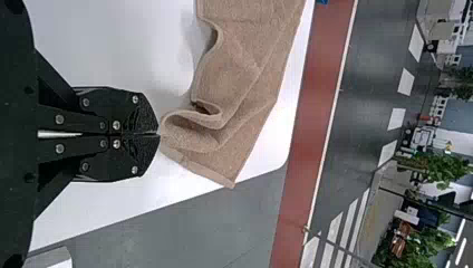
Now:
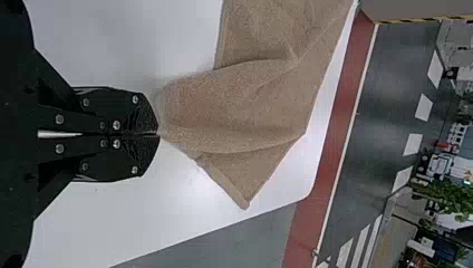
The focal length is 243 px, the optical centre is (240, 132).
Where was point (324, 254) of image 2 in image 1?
[314, 229]
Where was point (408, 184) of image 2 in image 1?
[393, 158]
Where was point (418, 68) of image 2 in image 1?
[399, 42]
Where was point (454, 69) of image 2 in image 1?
[434, 43]
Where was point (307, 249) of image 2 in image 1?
[298, 226]
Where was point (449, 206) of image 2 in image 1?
[431, 175]
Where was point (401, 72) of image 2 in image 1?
[382, 46]
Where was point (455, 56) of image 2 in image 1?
[435, 29]
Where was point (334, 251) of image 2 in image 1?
[324, 226]
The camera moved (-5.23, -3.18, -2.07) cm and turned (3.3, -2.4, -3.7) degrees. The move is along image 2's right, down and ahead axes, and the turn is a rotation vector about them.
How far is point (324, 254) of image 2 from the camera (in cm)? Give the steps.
Match in image 1: (314, 229)
Lens distortion: small
Corrected for the turn = (314, 229) rotated by (-3.3, 2.4, 3.7) degrees = (320, 252)
Shift in x = 320 − 324 = -4 px, too small to triangulate
Estimated depth ≈ 342.2 cm
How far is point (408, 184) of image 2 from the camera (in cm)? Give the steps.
Match in image 1: (393, 158)
Lens distortion: small
Corrected for the turn = (393, 158) rotated by (-3.3, 2.4, 3.7) degrees = (407, 184)
Shift in x = 407 − 408 = -1 px, too small to triangulate
Estimated depth ≈ 736.2 cm
